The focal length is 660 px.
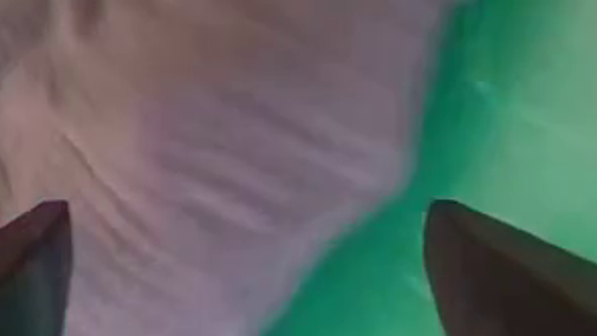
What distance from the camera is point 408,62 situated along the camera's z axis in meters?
0.129

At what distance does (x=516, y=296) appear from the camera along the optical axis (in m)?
0.091

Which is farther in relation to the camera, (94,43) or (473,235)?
(94,43)

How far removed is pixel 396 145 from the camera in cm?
13.5

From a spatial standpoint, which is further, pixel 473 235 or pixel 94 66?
pixel 94 66

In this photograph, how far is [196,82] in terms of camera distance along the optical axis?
12.8cm

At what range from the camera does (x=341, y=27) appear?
4.90 inches

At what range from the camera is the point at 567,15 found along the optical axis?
142mm

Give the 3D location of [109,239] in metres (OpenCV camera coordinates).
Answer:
(-0.039, 0.015, 0.134)

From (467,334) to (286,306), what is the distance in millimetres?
72

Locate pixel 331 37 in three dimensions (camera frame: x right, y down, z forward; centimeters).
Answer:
(0.6, -2.4, 12.5)

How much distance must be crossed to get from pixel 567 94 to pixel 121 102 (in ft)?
0.294

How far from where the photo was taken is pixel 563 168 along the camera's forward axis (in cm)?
13.9

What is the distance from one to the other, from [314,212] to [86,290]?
5.0cm

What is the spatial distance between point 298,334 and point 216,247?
0.041 meters

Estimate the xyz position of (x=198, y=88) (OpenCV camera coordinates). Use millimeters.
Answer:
(-20, -16, 128)

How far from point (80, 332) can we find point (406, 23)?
0.091m

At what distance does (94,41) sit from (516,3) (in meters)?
0.091

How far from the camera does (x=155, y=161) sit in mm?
130

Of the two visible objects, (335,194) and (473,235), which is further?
(335,194)

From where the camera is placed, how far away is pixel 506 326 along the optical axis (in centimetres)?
9.3
